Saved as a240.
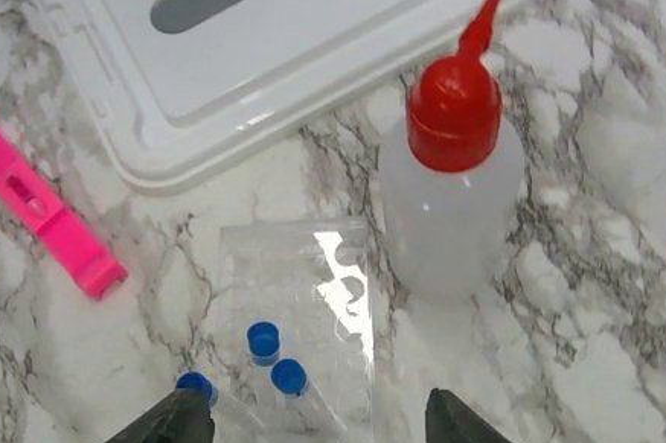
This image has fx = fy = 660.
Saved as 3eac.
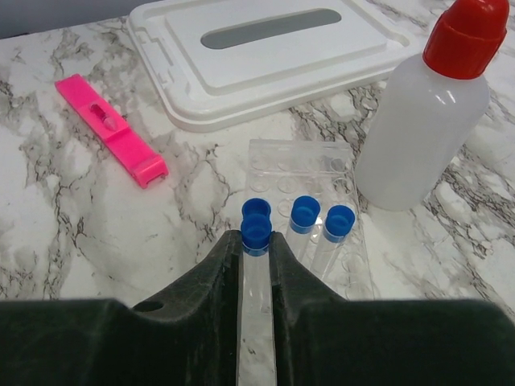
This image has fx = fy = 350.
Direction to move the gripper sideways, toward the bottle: right.
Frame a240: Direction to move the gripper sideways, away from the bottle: left.
